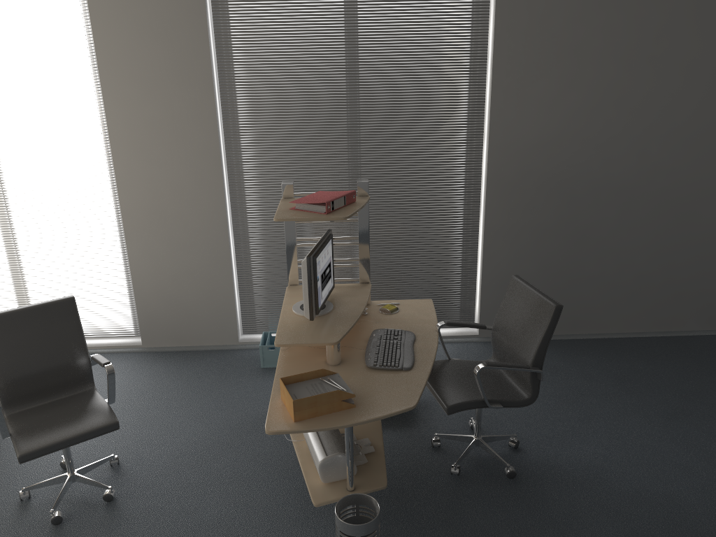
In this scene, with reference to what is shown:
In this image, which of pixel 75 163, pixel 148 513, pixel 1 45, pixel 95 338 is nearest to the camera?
pixel 148 513

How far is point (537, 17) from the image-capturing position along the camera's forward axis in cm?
433

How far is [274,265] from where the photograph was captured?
4998mm

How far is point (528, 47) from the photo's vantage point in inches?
173

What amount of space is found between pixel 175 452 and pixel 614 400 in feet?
9.73

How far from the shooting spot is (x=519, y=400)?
3.44 metres

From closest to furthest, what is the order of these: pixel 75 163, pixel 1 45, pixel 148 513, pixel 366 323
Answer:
pixel 148 513
pixel 366 323
pixel 1 45
pixel 75 163

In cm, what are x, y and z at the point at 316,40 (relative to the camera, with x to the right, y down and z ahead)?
(-30, -162, 442)

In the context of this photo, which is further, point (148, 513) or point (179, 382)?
point (179, 382)

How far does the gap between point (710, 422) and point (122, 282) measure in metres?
4.40

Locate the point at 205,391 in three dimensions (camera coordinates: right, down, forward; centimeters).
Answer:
(-111, 90, 453)

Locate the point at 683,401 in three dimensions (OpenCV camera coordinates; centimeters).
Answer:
(225, 92, 428)

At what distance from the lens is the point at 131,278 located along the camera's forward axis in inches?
197

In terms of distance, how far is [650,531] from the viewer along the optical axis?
3176 mm

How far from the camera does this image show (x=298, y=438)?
11.5 feet

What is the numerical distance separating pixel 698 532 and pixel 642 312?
2.31 meters

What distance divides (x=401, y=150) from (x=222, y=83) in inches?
55.2

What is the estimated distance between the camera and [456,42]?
14.6ft

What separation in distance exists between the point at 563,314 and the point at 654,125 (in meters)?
1.62

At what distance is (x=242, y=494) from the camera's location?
3495mm

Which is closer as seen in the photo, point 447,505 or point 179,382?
point 447,505

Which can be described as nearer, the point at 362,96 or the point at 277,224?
the point at 362,96

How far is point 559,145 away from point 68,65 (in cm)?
362
